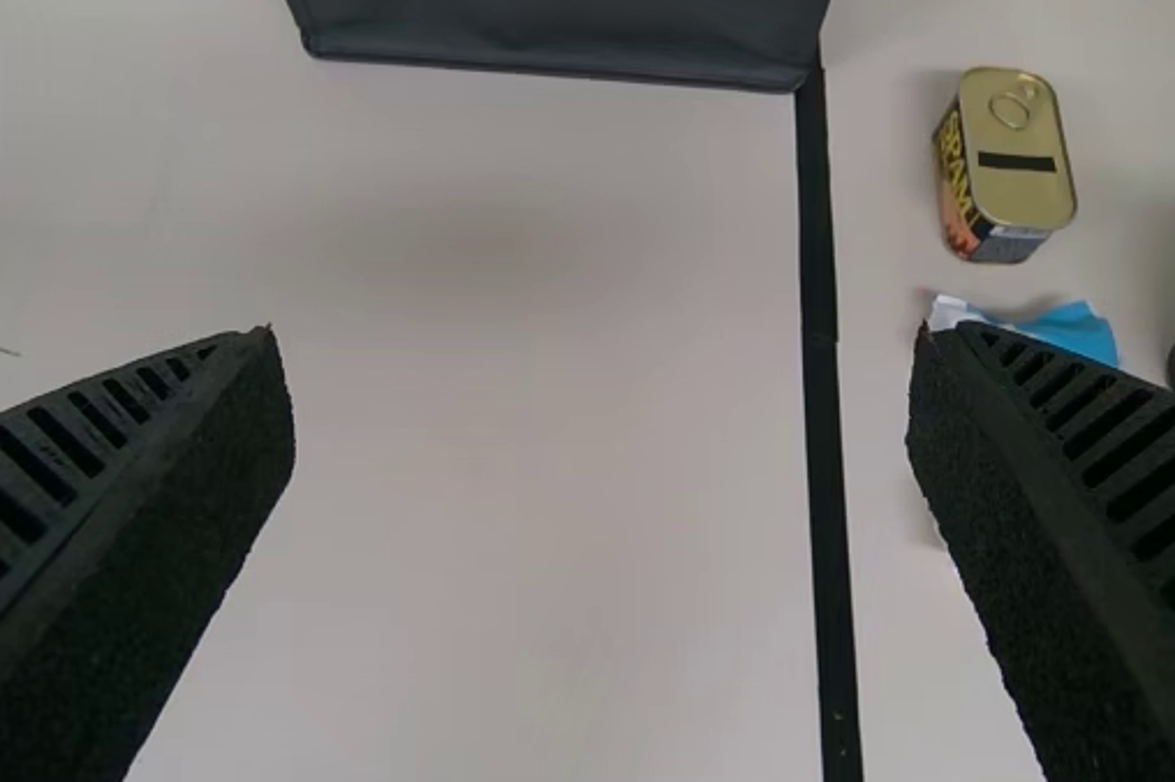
In this image, is the can seen at (1000, 137) narrower than 3.4cm?
No.

Depth to the can seen at (1000, 137), please.
48.3cm.

longest dimension the can seen at (1000, 137)
10.9cm.

Compute the depth of the black strip seen at (815, 202) in camera coordinates.
50.7cm.

